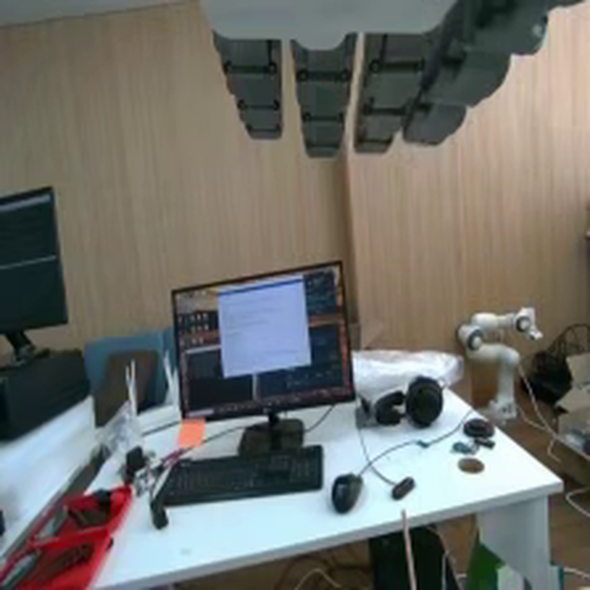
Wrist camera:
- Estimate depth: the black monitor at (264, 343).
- 1083 millimetres
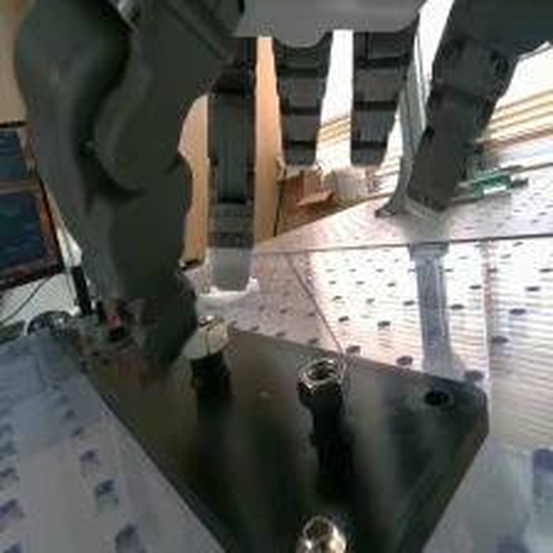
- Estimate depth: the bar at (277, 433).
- 99 millimetres
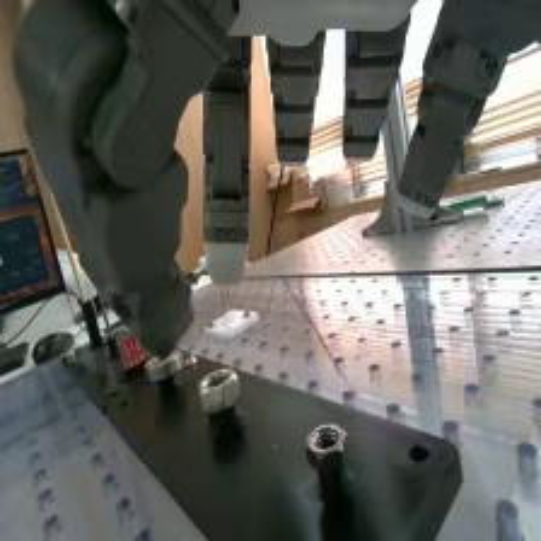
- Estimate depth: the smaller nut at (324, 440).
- 109 millimetres
